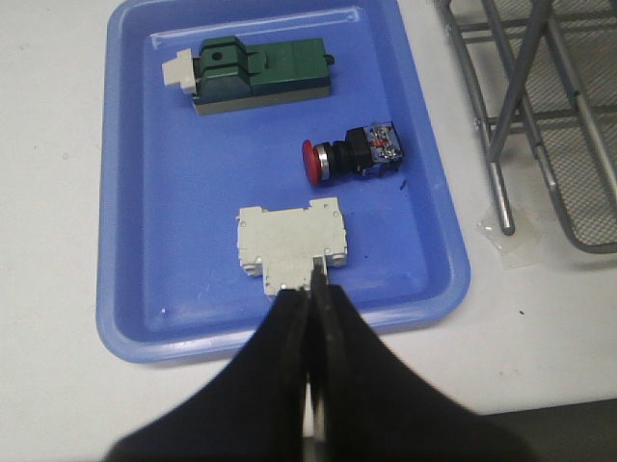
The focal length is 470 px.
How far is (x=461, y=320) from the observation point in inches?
13.72

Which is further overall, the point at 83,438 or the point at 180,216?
the point at 180,216

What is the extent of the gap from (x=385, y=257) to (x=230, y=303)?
0.404 ft

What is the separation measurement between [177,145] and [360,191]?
0.163m

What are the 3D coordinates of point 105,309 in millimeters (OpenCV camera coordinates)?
(-142, 70, 332)

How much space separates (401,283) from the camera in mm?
357

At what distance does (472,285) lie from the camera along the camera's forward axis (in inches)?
14.11

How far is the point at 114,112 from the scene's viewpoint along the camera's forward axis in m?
0.398

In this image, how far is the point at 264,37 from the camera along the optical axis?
456 mm

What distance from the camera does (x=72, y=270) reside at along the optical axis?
0.375 meters

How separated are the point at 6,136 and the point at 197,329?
10.11 inches

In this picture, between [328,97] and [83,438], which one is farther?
[328,97]

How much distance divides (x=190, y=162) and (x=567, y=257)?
0.311 metres

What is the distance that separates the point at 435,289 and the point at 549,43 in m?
0.174

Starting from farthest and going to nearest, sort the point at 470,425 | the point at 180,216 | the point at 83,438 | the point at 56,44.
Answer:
the point at 56,44 > the point at 180,216 > the point at 83,438 > the point at 470,425

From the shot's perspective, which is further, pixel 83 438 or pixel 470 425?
pixel 83 438

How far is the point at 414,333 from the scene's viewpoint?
0.346m

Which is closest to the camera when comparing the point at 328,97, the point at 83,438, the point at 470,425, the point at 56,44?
the point at 470,425

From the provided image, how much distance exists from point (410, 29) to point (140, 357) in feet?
1.212

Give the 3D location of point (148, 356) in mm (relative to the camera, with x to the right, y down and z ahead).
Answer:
(-107, 98, 318)

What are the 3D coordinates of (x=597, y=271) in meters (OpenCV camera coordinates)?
(0.216, 0.047, 0.358)

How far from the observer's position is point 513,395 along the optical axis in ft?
1.071

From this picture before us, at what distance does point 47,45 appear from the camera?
0.463 meters
